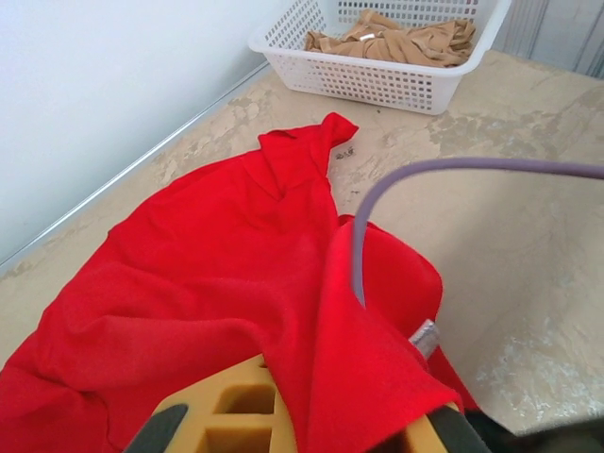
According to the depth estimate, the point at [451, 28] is 0.590 m from the camera.
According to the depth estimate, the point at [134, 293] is 0.458 m from the camera.
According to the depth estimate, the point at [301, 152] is 0.535 m from the camera.
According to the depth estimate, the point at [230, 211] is 0.516 m from the camera.
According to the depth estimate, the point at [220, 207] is 0.522 m from the camera.
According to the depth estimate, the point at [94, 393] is 0.404 m from the camera.
